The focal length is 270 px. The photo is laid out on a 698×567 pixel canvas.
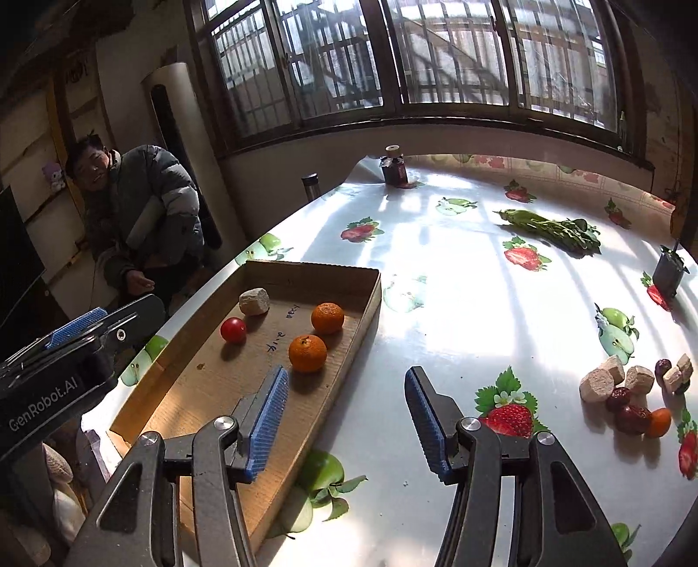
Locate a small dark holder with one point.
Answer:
(668, 275)

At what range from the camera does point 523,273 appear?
28.5 centimetres

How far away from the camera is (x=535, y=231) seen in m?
0.347

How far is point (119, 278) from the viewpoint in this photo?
2.367ft

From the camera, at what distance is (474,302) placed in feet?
0.888

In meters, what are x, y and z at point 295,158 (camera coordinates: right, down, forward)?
(-0.297, -0.867, 1.440)

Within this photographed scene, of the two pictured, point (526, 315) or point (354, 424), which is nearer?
point (354, 424)

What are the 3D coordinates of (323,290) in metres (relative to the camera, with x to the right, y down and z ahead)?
(-0.026, -0.013, 0.327)

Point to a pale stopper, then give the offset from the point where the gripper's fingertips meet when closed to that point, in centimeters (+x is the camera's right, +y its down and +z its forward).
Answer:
(392, 150), offset (10.8, -38.0, 40.7)

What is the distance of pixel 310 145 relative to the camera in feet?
4.394

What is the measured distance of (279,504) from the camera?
14.5 cm

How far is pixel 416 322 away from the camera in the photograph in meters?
0.268

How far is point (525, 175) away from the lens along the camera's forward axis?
1.511 feet

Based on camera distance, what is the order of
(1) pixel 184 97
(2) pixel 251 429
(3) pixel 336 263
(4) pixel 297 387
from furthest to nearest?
(1) pixel 184 97
(3) pixel 336 263
(4) pixel 297 387
(2) pixel 251 429

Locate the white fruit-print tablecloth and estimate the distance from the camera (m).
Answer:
(458, 305), 0.272 m

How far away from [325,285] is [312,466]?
8.13 inches

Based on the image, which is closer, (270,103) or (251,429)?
(251,429)

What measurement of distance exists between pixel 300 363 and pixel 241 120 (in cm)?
211.6

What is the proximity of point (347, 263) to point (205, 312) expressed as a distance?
20.5cm

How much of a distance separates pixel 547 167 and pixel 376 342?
56.6 cm
